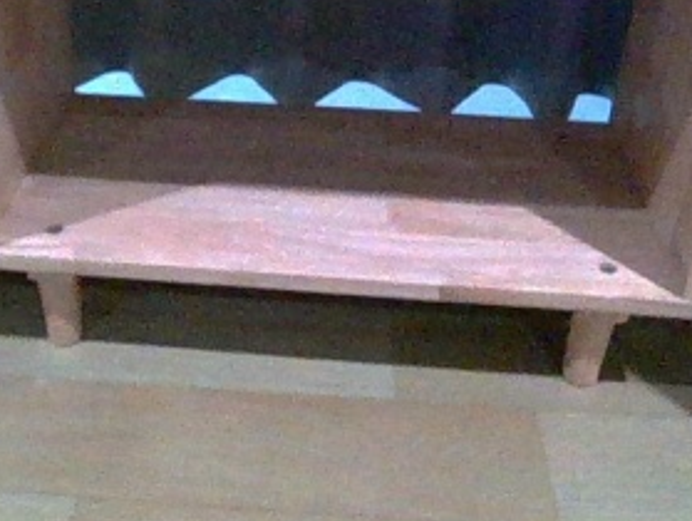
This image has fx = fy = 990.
Query: Tell me the distance between the camera and the spot at <231, 487>.
Result: It's 77cm away.
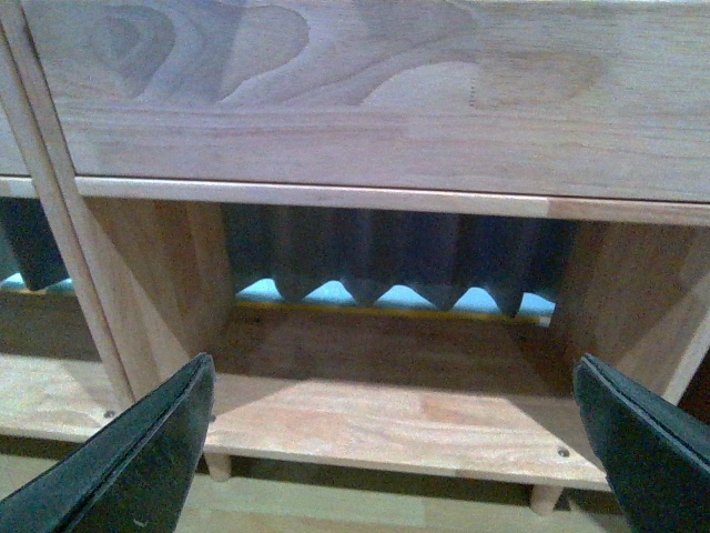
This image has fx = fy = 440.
Query: Tell me the distance between the camera and the pale wooden floor at <333, 505>.
Result: It's 63cm away.
